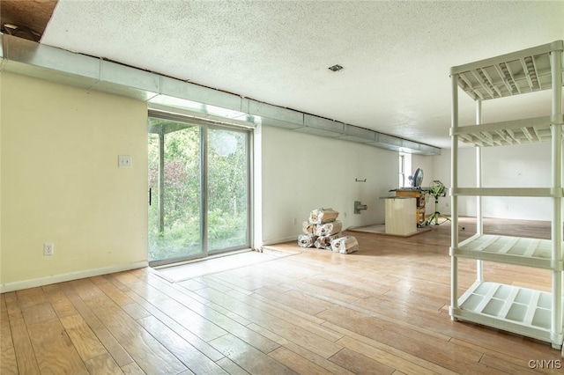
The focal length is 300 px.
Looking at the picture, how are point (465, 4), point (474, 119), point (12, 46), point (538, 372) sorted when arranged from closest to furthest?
point (538, 372), point (465, 4), point (12, 46), point (474, 119)

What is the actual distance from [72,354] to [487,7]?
3.48 m

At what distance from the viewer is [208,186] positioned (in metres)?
4.48

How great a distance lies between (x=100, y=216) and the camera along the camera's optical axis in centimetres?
329

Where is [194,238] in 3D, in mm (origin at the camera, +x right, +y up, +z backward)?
(-1282, -741, -4363)

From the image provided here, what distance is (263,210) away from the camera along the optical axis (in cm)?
495

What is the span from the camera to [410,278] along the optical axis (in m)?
3.20

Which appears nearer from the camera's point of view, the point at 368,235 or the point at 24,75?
the point at 24,75

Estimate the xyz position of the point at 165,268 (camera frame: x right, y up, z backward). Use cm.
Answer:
(-154, -107, -393)

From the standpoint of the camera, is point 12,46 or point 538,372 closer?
point 538,372

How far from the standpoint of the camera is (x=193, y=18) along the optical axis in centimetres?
219

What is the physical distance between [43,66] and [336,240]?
3.98 metres

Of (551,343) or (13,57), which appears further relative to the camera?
(13,57)

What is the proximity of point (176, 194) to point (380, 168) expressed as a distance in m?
5.68

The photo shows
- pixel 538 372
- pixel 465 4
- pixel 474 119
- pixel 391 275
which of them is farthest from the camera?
pixel 474 119

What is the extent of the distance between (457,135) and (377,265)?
6.94 feet

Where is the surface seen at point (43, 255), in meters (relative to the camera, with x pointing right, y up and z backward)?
(-2.35, -0.67, -2.95)

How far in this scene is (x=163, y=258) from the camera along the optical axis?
4.04m

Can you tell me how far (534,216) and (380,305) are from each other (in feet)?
27.6

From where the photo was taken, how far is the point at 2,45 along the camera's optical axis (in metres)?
2.36

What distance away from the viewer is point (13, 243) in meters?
2.78

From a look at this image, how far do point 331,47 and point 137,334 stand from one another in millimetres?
2707

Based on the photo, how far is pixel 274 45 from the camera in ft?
8.56
